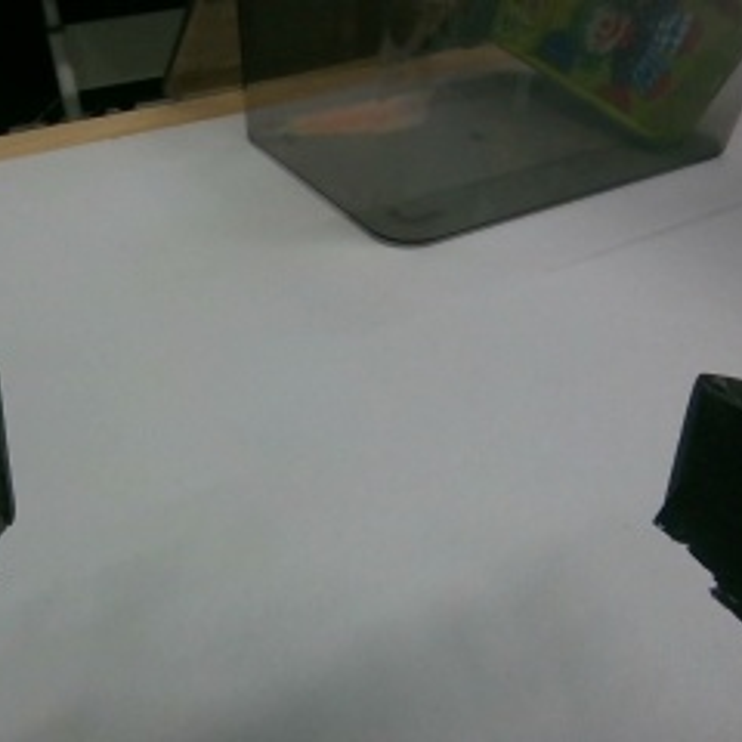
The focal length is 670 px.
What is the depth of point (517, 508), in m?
0.19
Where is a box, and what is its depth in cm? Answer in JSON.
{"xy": [456, 112], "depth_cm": 25.9}
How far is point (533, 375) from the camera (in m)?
0.23
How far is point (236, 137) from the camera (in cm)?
39.6
